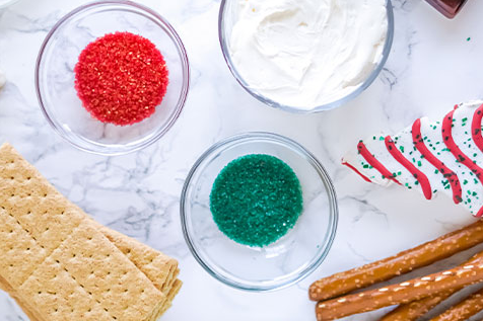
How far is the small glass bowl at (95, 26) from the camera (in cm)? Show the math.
Endpoints: (111, 0), (111, 155)
Real size ≈ 9.2 cm
Size in the image = 155 - 0 = 155 px
Focal length ≈ 1020 px
Depth = focal length * real size / size in the image = 1020 * 9.2 / 155 = 60.5 cm
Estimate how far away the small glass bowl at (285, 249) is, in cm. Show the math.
Endpoints: (179, 211), (338, 211)
Real size ≈ 9.3 cm
Size in the image = 338 - 179 = 159 px
Depth = focal length * real size / size in the image = 1020 * 9.3 / 159 = 59.7 cm
